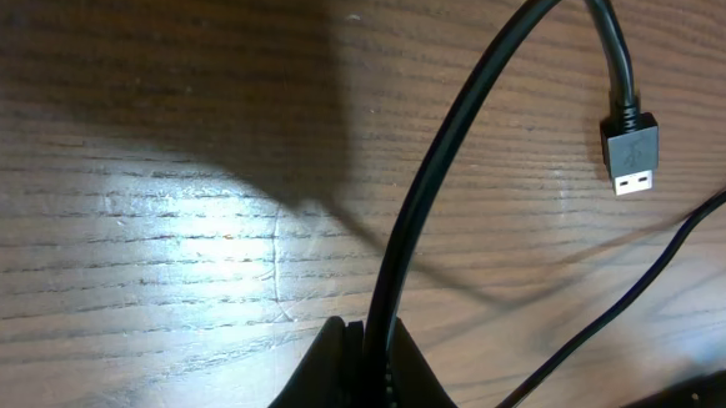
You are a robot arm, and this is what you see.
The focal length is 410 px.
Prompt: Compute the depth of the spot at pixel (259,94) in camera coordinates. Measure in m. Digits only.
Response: 0.085

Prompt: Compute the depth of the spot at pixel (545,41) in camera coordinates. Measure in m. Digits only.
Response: 0.104

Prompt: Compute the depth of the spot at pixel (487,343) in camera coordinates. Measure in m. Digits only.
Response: 0.192

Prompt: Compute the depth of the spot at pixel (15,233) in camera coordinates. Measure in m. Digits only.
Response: 0.083

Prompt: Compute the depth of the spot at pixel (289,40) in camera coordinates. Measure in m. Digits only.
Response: 0.081

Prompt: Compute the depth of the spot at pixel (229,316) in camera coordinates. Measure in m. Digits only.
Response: 0.119

